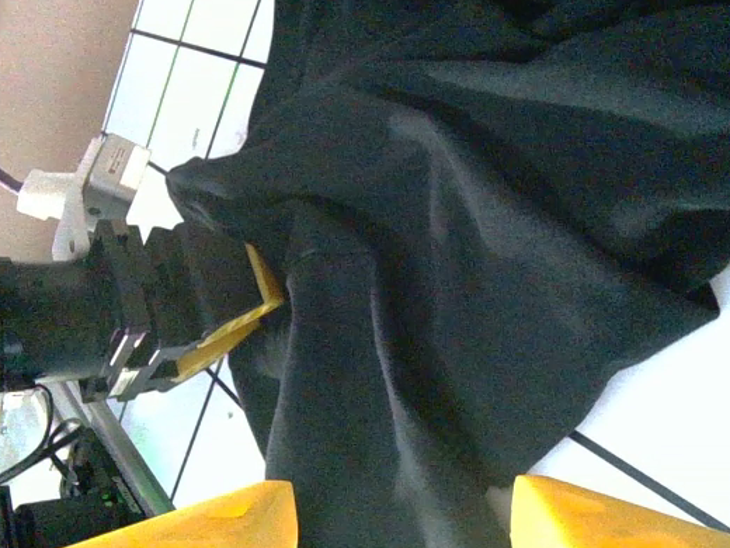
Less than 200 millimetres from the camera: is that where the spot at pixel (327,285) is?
no

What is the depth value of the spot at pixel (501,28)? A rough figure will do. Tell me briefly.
227 millimetres.

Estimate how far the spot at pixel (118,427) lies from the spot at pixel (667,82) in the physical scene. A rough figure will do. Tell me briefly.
About 446 millimetres.

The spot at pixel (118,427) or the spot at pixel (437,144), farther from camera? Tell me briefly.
I'd go with the spot at pixel (118,427).

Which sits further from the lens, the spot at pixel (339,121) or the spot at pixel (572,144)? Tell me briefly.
The spot at pixel (339,121) is the farther one.

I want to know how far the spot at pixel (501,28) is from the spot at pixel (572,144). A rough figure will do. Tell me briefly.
roughly 63 millimetres

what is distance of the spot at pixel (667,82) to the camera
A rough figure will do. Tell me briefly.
Close to 177 millimetres.

